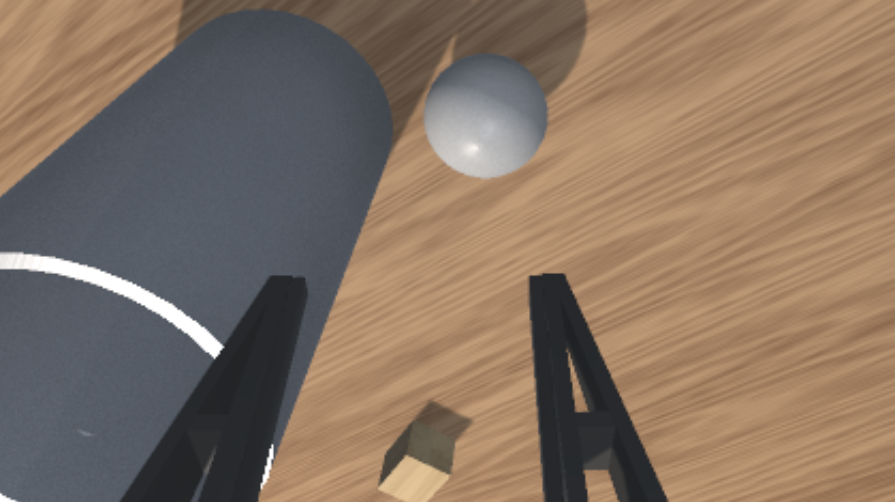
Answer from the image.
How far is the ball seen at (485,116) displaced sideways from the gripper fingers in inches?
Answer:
0.4 to the right
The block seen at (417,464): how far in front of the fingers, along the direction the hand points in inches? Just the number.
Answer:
2.9
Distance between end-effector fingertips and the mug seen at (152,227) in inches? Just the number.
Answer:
1.8
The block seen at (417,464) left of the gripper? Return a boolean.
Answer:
True
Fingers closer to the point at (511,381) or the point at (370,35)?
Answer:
point at (370,35)
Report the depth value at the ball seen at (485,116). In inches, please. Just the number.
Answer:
7.3
